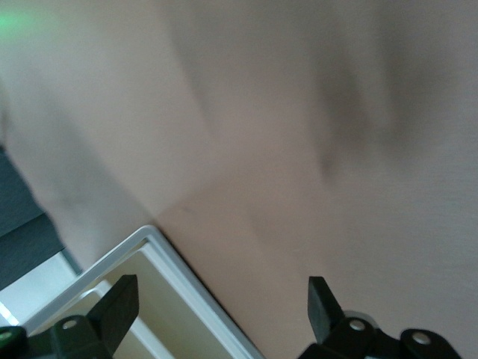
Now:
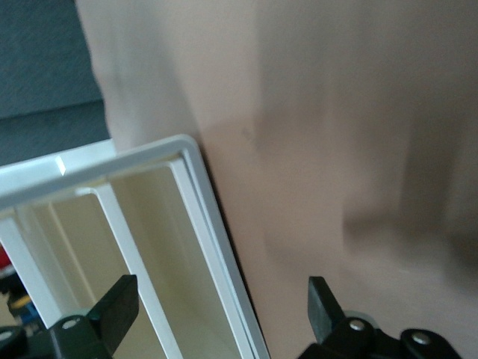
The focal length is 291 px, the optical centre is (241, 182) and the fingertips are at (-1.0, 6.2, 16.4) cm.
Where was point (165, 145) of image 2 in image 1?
[134, 237]
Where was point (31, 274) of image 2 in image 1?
out of view
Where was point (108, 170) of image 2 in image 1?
[100, 271]
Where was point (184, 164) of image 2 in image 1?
[151, 244]
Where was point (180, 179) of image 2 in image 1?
[152, 256]
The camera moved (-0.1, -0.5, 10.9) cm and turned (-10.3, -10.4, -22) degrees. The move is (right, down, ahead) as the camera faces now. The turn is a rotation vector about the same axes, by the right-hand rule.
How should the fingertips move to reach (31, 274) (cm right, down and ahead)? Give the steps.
In image 1: out of view, so can't triangulate
Depth by eye ≈ 20.4 cm
Right of the camera ≈ -14.9 cm
Down from the camera ≈ 6.5 cm
From the fingertips = (right, down, depth) - fingertips = (-14.9, 6.5, 20.4) - (-1.0, 6.2, 16.4) = (-13.9, 0.3, 4.0) cm
If I closed now, would that point be between the fingertips? no
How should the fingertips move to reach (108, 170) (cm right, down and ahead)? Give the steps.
In image 1: (100, 271)
Lens distortion: small
Without the rotation = (100, 271) rotated by (10.3, 10.4, 22) degrees = (151, 169)
Shift in x = 151 - 108 = 43 px
Pixels from centre = 151 - 241 = -90 px
Depth = (focal length × move right - pixels from centre × move ahead) / shift = (291 × (-0.1) - (-90) × 10.9) / 43 = (-29.1 - (-981)) / 43 = 951.9 / 43 = 22.1 cm
Right of the camera = (x - centre x) × depth / focal length = (108 - 241) × 22.1 / 291 = -10.1 cm
Down from the camera = (y - centre y) × depth / focal length = (170 - 182) × 22.1 / 291 = -0.9 cm
From the fingertips = (right, down, depth) - fingertips = (-10.1, -0.9, 22.1) - (-1.0, 6.2, 16.4) = (-9.1, -7.1, 5.7) cm
If I closed now, would that point be between the fingertips? no
